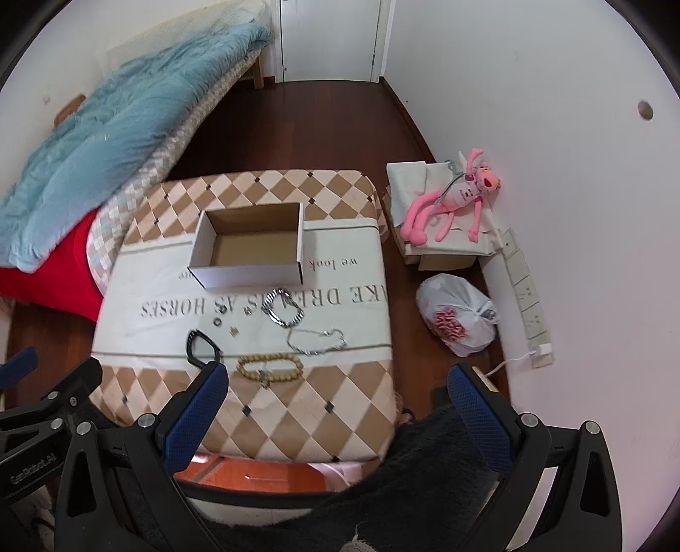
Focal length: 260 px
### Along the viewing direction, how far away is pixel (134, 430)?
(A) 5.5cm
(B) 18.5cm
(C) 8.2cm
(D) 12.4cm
A

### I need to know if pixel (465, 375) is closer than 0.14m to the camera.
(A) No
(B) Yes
B

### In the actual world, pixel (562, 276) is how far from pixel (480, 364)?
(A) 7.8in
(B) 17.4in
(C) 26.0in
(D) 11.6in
B

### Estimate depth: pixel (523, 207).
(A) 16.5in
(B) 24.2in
B

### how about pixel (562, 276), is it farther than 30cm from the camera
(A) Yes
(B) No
A

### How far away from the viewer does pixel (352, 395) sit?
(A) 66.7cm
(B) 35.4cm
B

